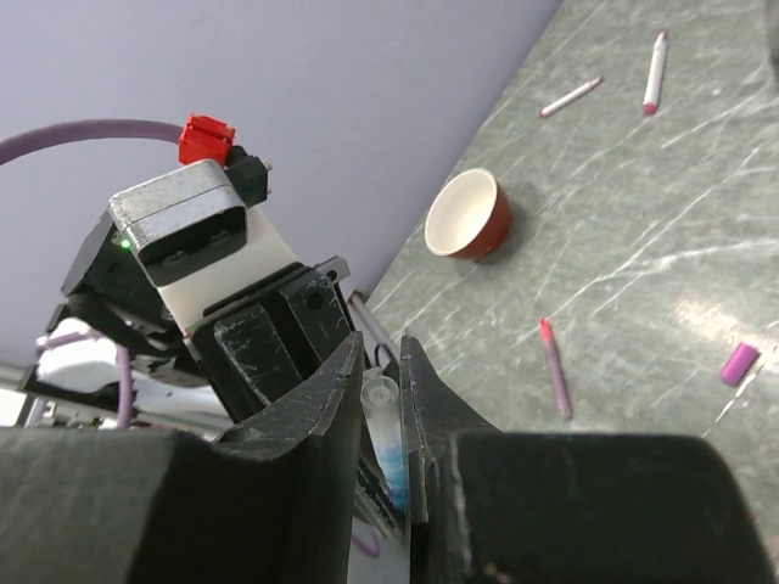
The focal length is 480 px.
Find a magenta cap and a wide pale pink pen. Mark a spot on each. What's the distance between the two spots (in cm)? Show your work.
Magenta cap: at (745, 355), depth ≈ 34.8 cm
Wide pale pink pen: at (661, 45), depth ≈ 52.4 cm
Difference in the image plane ≈ 32.1 cm
Depth difference = 52.4 - 34.8 = 17.6 cm
Straight-line distance = √(difference in the image plane² + depth difference²) = √(32.1² + 17.6²) = 36.6 cm
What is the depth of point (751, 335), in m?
0.355
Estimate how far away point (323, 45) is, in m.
0.635
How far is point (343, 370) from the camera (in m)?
0.112
